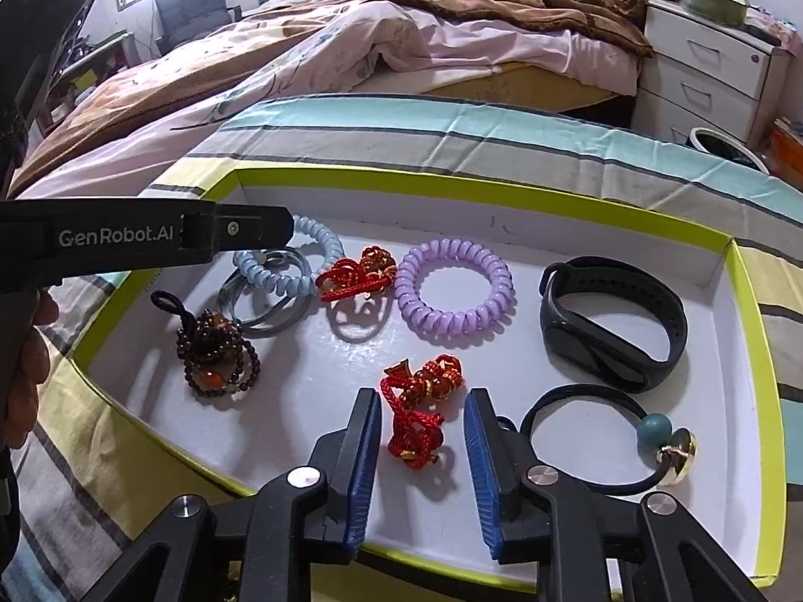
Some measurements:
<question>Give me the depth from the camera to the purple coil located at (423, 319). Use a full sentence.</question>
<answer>The distance between the lens and the purple coil located at (423, 319) is 6.3 in.</answer>
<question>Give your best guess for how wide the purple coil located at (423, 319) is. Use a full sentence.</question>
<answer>To grasp the purple coil located at (423, 319), the gripper must open about 2.0 in.</answer>
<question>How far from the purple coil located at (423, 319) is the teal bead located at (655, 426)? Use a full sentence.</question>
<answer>The actual distance between the teal bead located at (655, 426) and the purple coil located at (423, 319) is close to 3.9 in.</answer>
